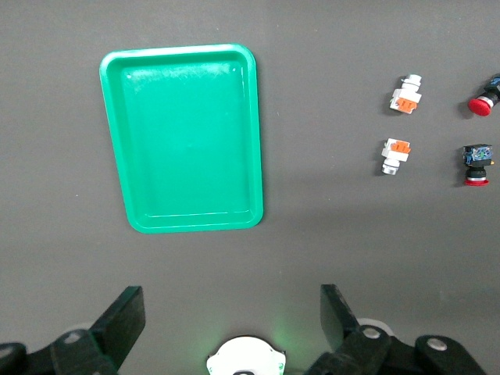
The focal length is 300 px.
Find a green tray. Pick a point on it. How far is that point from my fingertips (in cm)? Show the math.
Where the fingertips would meet: at (233, 305), depth ≈ 16.4 cm
Green tray: at (181, 103), depth ≈ 54.9 cm
Forward = object depth - fingertip depth = 54.9 - 16.4 = 38.5 cm
Right of the fingertips ≈ -11.8 cm
Down from the fingertips ≈ -22.1 cm
Total distance = sqrt(forward^2 + right^2 + down^2) = sqrt(38.5^2 + (-11.8)^2 + (-22.1)^2) = 45.9 cm
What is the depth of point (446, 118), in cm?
55.9
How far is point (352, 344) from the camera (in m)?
0.10
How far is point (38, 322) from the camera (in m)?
0.70
